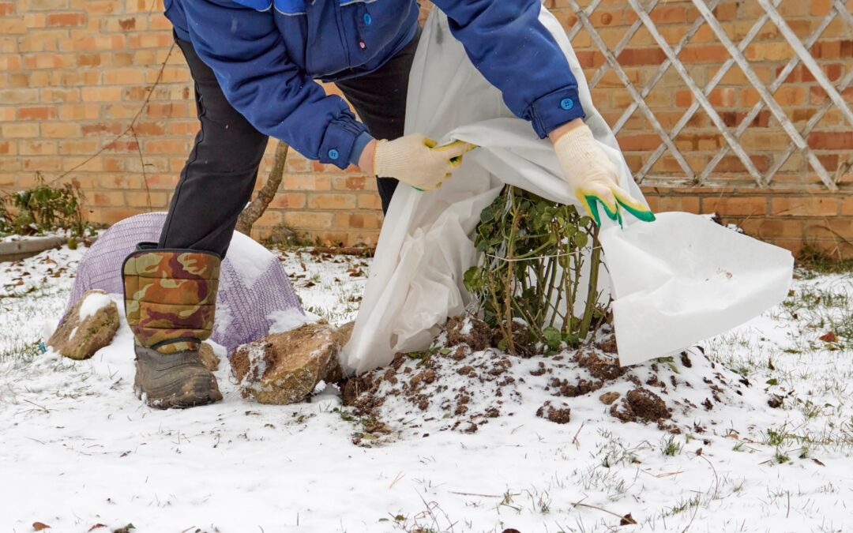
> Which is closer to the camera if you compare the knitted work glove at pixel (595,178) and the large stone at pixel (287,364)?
the knitted work glove
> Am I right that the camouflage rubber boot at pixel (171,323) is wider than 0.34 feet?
yes
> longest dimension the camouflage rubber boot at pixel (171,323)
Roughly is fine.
1 foot
